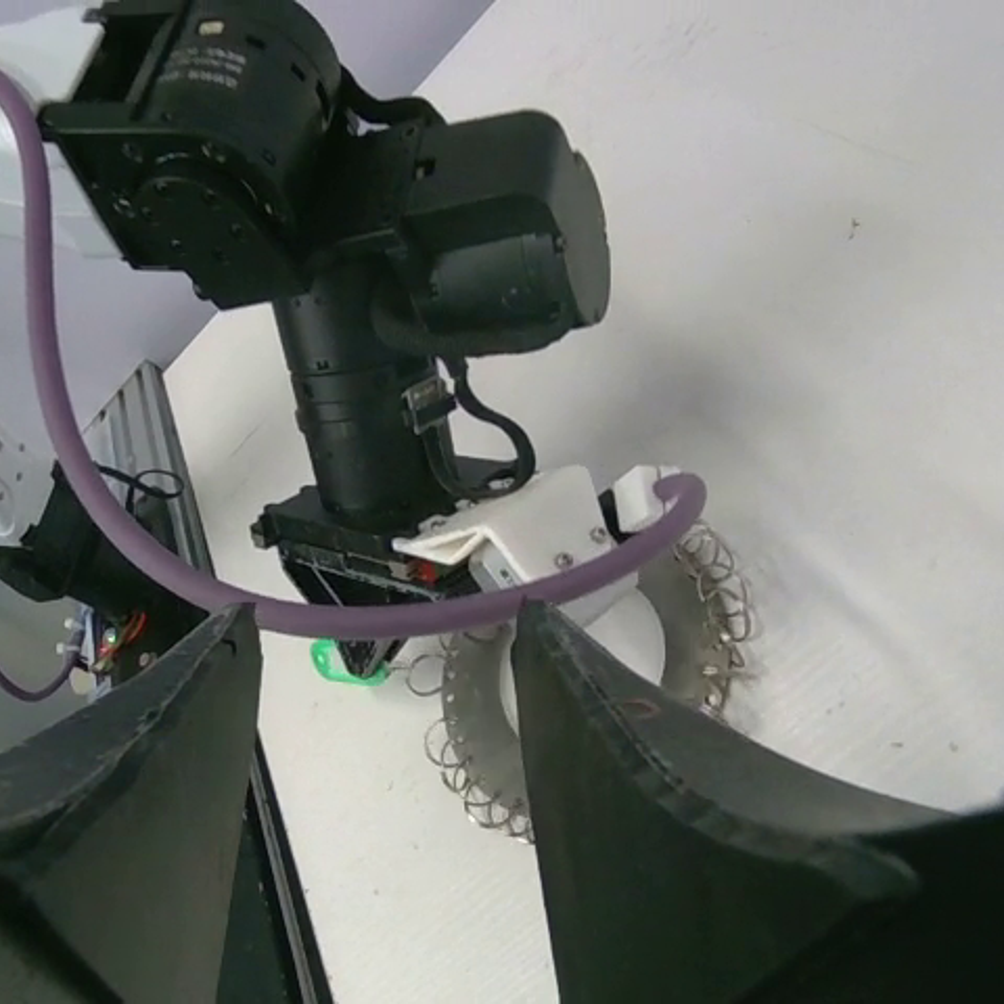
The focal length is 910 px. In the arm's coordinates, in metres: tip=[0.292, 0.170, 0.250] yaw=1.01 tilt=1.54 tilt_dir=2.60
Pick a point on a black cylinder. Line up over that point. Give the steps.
Black cylinder: at (352, 375)
Going straight down, the gripper lands at: (860, 897)
Gap right in the picture ≈ -0.069 m
Gap up in the picture ≈ 0.151 m
Picture right, in the arm's axes = (cos(yaw), sin(yaw)) = (cos(1.01), sin(1.01)) = (0.532, 0.847)
Picture up, in the arm's axes = (-sin(yaw), cos(yaw)) = (-0.847, 0.532)
Move = gap right × picture right + gap up × picture up = -0.069 × (0.532, 0.847) + 0.151 × (-0.847, 0.532) = (-0.165, 0.022) m
New position = tip + move = (0.292, 0.170) + (-0.165, 0.022) = (0.127, 0.192) m
Distance to move = √((-0.165)² + 0.022²) = 0.166 m
Already lined up (within 0.02 m)? 0.166 ≥ 0.02, so no
